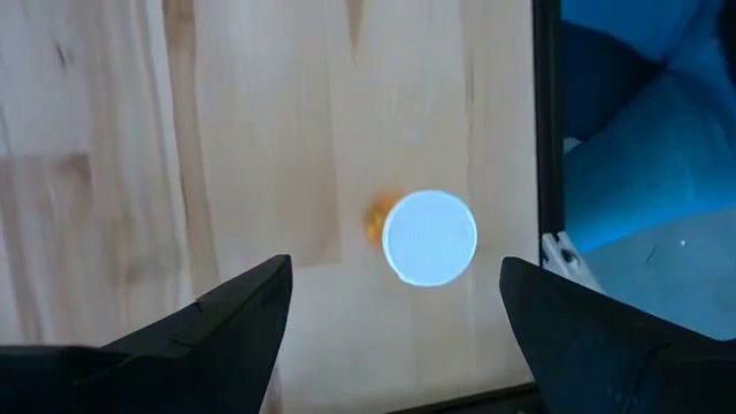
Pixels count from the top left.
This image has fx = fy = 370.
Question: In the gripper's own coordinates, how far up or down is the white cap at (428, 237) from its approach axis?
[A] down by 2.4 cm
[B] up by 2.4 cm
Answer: A

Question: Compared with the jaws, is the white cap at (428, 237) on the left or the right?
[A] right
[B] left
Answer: A

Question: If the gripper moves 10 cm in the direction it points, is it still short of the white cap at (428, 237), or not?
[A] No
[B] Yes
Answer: A

